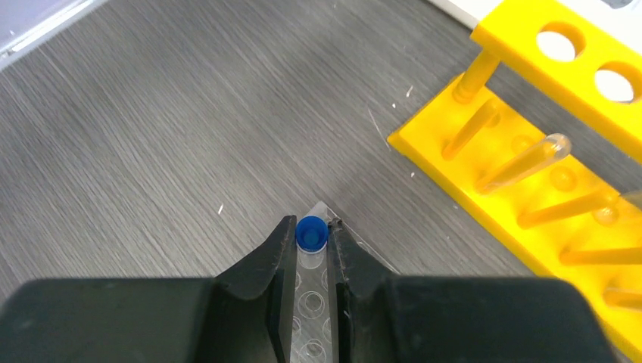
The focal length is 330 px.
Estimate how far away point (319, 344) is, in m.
0.202
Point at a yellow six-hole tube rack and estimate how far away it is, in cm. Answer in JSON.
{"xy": [558, 215], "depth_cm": 17.4}
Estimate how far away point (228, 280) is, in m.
0.079
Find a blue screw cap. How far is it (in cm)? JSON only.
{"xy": [310, 232], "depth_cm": 12.6}
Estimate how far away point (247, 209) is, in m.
0.231
